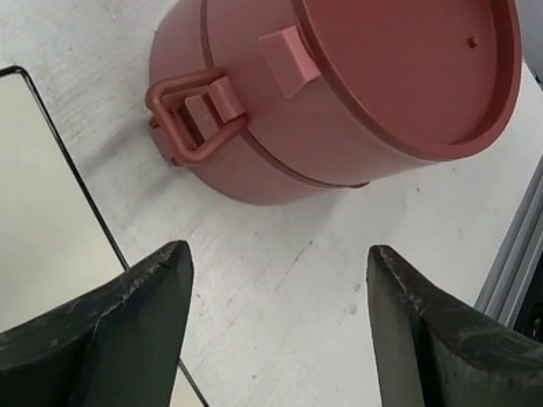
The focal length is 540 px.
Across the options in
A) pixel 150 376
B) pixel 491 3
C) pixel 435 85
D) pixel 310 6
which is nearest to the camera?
pixel 150 376

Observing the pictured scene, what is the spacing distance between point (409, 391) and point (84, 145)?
22.8 cm

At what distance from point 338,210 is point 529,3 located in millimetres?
362

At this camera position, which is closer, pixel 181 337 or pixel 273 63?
pixel 181 337

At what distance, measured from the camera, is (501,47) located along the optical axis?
0.27 metres

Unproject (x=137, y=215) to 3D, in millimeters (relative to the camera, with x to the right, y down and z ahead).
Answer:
(-70, 6, 288)

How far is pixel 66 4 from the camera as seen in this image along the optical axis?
11.15 inches

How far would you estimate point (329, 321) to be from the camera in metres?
0.35

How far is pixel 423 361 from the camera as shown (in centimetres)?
8.4

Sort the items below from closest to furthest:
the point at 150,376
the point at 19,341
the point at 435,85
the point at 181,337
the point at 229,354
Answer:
1. the point at 19,341
2. the point at 150,376
3. the point at 181,337
4. the point at 435,85
5. the point at 229,354

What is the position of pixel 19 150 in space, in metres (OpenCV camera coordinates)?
(-0.111, -0.024, 0.242)

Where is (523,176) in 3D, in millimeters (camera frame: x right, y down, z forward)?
(241, -26, 503)

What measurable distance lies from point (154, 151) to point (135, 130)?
0.01 meters

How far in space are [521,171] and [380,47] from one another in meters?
0.34

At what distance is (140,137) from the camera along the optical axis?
296mm

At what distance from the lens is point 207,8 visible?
0.24 metres

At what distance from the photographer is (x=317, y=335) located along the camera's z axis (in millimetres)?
341

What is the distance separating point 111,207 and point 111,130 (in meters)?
0.04

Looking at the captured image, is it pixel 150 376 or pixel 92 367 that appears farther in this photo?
pixel 150 376

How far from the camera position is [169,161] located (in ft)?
0.98

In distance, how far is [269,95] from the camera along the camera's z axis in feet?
0.72

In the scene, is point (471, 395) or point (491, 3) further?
point (491, 3)

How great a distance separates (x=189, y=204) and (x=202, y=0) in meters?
0.11
